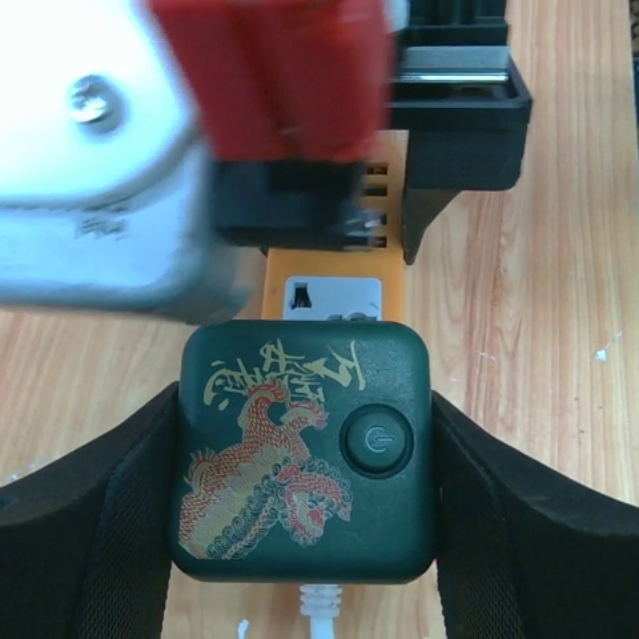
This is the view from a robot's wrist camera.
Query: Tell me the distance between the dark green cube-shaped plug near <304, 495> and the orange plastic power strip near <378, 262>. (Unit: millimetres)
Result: About 114 millimetres.
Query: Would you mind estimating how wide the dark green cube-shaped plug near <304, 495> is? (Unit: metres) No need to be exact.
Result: About 0.05 metres.
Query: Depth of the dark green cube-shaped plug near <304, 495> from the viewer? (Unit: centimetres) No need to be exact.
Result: About 11 centimetres.
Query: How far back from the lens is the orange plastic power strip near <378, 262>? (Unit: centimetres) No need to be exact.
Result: About 21 centimetres.
